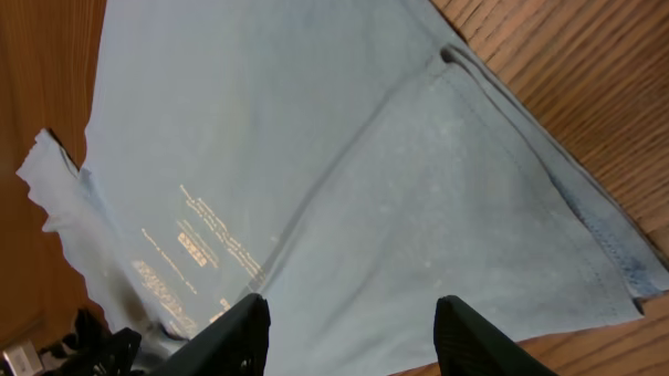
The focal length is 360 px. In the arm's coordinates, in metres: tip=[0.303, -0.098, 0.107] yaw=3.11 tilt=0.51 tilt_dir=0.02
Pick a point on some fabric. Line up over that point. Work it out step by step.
Fabric: at (323, 170)
Spot straight below the gripper: (461, 163)
Offset right in the image ≈ -0.088 m
Offset up in the image ≈ -0.025 m
Image right, in the arm's axes = (cos(yaw), sin(yaw)) = (cos(3.11), sin(3.11)) = (-1.000, 0.032)
Image up, in the arm's axes = (-sin(yaw), cos(yaw)) = (-0.032, -1.000)
Move = offset right × image right + offset up × image up = -0.088 × (-1.000, 0.032) + (-0.025) × (-0.032, -1.000) = (0.089, 0.022) m
New position = tip + move = (0.303, -0.098) + (0.089, 0.022) = (0.392, -0.076) m
Length of the move = √(0.089² + 0.022²) = 0.092 m
Already lined up (within 0.02 m)? 0.092 ≥ 0.02, so no
